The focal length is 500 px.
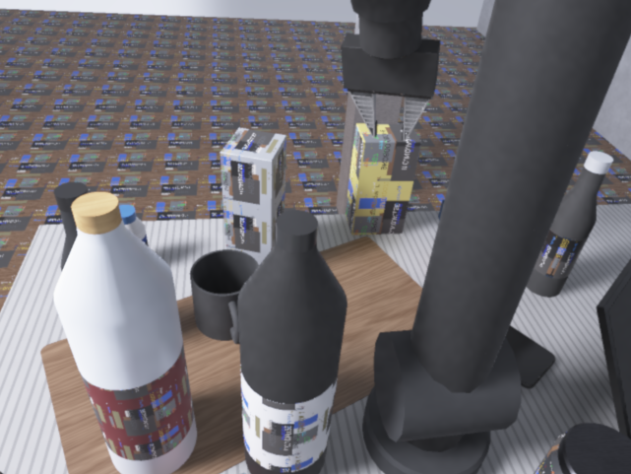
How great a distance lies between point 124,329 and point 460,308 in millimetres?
260

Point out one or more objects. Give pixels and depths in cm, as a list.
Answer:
- bottle (127, 341): 38.9 cm
- mug (220, 279): 70.6 cm

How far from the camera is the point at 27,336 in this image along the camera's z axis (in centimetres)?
65.3

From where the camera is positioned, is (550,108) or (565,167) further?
(565,167)

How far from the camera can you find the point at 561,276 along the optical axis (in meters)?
0.74

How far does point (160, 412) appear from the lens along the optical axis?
18.09 inches

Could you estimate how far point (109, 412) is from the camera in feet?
1.46

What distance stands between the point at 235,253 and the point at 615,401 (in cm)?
48.3

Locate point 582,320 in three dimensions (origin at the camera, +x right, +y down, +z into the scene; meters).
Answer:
(0.396, 0.124, 0.731)

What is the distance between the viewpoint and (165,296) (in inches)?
15.73

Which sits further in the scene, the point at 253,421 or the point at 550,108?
the point at 253,421

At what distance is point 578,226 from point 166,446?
58.3cm

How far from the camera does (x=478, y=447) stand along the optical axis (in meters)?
0.53

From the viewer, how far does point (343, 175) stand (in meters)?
2.22

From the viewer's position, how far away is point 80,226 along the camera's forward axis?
1.165 feet

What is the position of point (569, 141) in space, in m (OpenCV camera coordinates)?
(0.158, -0.059, 0.306)

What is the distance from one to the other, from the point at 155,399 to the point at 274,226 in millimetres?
326
